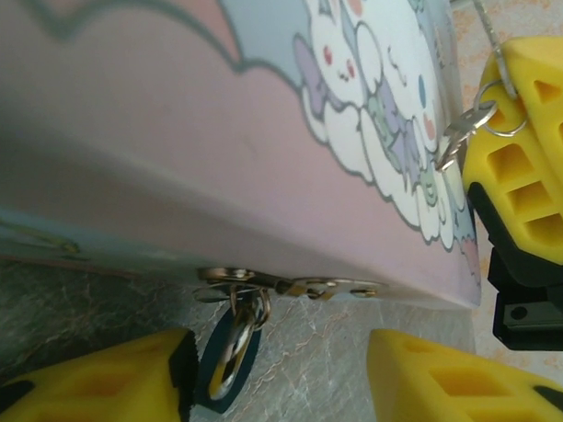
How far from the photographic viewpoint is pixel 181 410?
82 millimetres

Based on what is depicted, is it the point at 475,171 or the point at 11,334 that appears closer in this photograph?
the point at 11,334

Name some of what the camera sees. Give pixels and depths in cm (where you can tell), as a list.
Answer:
- key (457, 142)
- metal hasp (290, 287)
- padlock (224, 368): 7.7 cm

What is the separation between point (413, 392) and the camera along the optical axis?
65 millimetres

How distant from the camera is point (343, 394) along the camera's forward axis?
18.6 cm

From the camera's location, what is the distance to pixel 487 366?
0.071 meters

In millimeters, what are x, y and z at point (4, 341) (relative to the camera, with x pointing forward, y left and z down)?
(72, 57, 27)

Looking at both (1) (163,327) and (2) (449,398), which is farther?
(1) (163,327)

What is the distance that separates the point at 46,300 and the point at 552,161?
131 mm

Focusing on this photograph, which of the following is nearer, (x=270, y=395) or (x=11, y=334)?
(x=11, y=334)

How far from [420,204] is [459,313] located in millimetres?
460

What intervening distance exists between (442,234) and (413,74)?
3.6cm

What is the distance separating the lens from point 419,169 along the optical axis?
0.072m

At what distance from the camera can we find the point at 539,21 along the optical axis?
0.574 m

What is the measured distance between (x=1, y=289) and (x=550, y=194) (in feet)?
0.454

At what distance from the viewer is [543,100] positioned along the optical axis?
0.305 ft

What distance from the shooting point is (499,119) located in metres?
0.102

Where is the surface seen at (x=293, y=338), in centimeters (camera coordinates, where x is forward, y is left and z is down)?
(15.7, -0.5, 5.6)
